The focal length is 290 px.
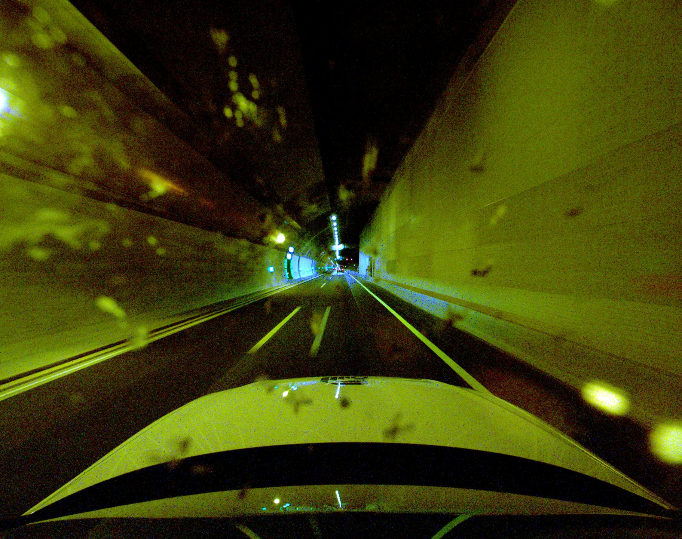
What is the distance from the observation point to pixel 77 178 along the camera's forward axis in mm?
5738

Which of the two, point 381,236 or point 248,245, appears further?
point 381,236

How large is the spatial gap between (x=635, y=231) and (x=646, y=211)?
0.85 feet

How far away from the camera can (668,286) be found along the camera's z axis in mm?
3321

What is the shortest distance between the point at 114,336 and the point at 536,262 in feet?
29.1

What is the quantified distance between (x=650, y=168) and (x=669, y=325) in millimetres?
1831

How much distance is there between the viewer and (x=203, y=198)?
34.5ft

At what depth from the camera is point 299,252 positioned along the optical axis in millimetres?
39836

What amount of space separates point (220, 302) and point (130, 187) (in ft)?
20.1

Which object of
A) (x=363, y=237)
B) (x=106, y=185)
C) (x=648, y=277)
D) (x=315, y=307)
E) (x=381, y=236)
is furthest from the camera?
(x=363, y=237)

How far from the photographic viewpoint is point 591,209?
14.3 feet

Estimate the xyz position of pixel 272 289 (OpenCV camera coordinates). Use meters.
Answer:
(-4.74, 1.33, 20.23)

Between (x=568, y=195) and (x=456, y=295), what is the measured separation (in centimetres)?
513

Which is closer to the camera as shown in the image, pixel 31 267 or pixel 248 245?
pixel 31 267

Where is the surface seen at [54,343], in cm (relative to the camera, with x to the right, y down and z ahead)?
(-534, 136, 543)

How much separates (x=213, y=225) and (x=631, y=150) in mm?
12349

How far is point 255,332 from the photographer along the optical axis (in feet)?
23.0

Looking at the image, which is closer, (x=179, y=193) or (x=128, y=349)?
(x=128, y=349)

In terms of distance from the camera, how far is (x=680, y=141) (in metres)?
3.19

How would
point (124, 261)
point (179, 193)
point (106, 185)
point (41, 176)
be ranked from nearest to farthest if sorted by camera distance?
point (41, 176)
point (106, 185)
point (124, 261)
point (179, 193)

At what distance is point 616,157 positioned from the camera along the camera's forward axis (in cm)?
395

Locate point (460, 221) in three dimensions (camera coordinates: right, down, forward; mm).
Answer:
(3772, -1494, 9186)

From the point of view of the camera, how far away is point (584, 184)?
14.7ft
